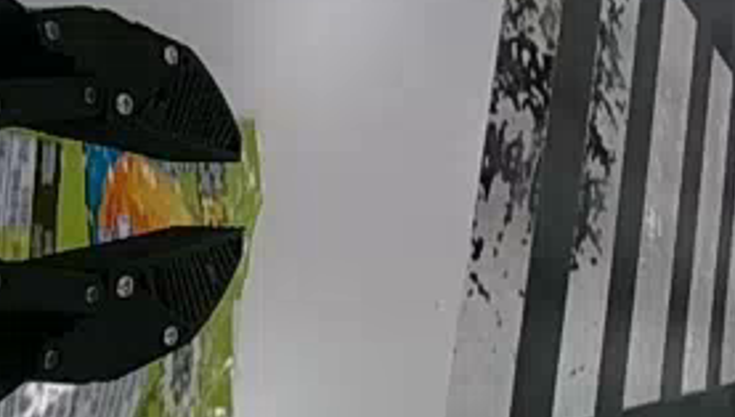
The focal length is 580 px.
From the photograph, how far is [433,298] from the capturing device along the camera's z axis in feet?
1.586

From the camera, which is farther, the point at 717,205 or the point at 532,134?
the point at 717,205

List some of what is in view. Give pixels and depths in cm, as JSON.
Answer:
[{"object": "green bag", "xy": [242, 176], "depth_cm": 31.7}]

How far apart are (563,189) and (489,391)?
0.826 meters

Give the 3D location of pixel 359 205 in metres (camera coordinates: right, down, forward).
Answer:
(-0.005, -0.002, 0.421)

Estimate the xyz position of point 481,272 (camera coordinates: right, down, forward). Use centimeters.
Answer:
(36.9, 20.4, 183.3)

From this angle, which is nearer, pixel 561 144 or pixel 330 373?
pixel 330 373

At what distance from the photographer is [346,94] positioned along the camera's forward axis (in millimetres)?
406

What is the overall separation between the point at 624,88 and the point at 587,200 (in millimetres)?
627

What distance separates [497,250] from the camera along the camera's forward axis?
1892mm

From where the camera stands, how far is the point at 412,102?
1.485 feet

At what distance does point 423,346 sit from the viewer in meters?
0.478

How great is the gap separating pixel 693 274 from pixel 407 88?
3.646m

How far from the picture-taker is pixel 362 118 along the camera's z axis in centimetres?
41.8

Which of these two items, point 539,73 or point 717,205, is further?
point 717,205

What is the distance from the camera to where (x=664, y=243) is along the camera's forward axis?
3.048 m

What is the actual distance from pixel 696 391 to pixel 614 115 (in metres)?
2.232

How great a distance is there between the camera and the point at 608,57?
2425 millimetres
